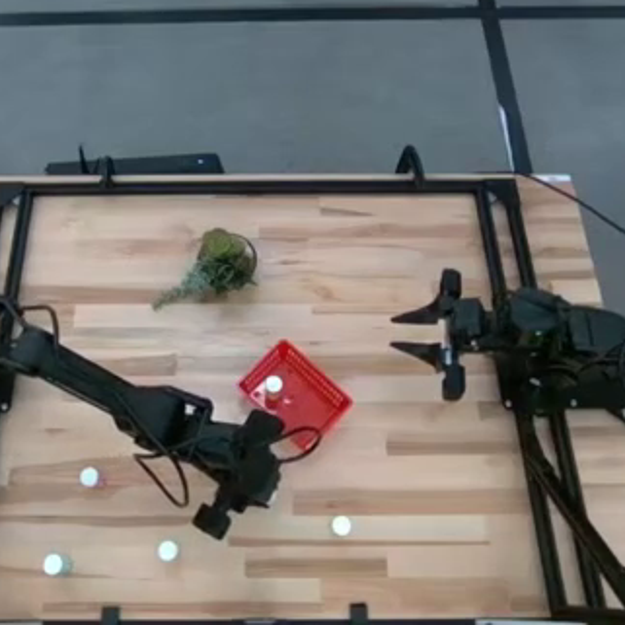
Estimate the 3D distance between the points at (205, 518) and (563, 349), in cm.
52.8
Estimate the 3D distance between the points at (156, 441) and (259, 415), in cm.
19.6
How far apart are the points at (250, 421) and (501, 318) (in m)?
0.386
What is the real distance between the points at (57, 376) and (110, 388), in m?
0.066
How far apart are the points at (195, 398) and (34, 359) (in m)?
0.213
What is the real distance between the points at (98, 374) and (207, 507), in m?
0.265
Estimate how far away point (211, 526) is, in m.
0.819
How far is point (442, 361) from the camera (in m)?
0.879
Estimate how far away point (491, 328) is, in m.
0.869
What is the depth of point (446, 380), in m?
0.851
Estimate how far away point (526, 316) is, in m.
0.792
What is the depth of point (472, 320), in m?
0.824
